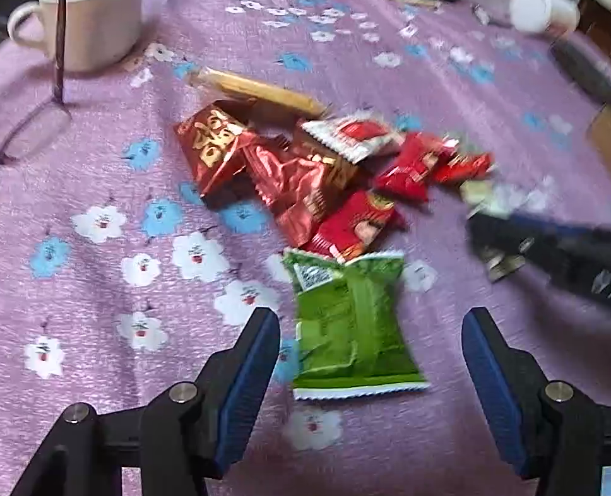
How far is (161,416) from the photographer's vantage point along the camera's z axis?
0.239 feet

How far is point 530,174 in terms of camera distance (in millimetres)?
248

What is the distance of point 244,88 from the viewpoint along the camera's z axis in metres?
0.21

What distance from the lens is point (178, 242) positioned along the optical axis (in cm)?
17.3

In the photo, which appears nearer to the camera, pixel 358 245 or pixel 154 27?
pixel 358 245

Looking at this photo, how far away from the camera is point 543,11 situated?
1.397 ft

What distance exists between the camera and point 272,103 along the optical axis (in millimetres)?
213

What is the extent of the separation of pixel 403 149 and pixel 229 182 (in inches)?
4.05

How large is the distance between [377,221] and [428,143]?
0.08m

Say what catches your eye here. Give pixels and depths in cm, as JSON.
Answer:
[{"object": "green packet", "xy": [351, 325], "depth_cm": 14.6}]

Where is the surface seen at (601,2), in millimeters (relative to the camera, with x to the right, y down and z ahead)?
(1072, -916, 911)

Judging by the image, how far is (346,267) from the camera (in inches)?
6.25

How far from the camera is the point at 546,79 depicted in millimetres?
377

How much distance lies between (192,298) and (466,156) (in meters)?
0.18

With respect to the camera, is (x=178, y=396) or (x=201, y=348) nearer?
(x=178, y=396)

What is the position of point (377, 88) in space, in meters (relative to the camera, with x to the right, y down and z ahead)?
(0.054, -0.125, 0.282)

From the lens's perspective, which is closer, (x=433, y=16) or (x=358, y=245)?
(x=358, y=245)

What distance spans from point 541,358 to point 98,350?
20.5 cm
